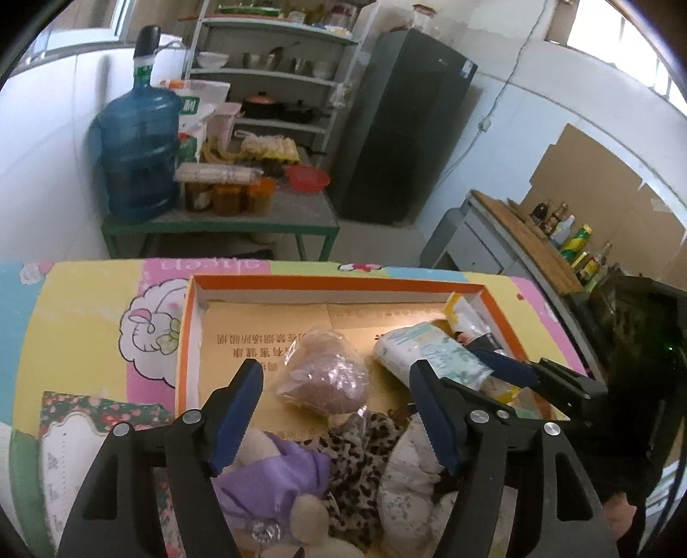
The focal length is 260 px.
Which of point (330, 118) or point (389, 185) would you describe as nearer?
point (330, 118)

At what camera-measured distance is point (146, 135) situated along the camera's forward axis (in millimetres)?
478

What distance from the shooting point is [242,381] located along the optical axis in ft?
0.313

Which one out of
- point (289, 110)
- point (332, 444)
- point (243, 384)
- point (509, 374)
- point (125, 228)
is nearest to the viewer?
point (243, 384)

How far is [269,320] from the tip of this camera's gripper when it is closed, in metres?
0.089

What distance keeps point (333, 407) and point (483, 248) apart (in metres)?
1.072

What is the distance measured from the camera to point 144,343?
15.5 cm

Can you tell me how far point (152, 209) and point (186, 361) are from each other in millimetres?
752

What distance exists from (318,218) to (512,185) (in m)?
1.279

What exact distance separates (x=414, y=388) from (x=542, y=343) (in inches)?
13.08

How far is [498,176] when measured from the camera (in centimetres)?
136.8

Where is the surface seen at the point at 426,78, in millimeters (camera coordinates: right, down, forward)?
(546, -1336, 1172)

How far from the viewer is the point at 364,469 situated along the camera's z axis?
11.8 centimetres

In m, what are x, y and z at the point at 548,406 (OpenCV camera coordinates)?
(0.207, 0.112, 0.183)

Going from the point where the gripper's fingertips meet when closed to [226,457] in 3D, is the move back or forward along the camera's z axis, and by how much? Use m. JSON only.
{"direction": "back", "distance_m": 0.063}

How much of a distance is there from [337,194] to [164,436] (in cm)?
199.5

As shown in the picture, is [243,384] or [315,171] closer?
[243,384]

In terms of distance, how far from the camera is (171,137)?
54.5 cm

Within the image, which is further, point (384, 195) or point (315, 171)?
point (384, 195)

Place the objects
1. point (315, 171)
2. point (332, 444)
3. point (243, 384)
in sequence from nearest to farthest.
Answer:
1. point (243, 384)
2. point (332, 444)
3. point (315, 171)

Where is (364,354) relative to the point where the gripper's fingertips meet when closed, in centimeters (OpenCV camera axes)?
(2.1, 1.4, 7.5)

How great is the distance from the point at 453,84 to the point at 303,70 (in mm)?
1018

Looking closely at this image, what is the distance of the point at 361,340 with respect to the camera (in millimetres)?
215

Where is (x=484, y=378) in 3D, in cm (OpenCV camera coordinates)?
(10.6, 6.1, 16.4)

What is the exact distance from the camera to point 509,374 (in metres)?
0.168

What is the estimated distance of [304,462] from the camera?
10.1cm

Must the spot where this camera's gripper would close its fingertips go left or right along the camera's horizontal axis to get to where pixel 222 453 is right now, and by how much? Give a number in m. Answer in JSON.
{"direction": "left", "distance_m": 0.036}
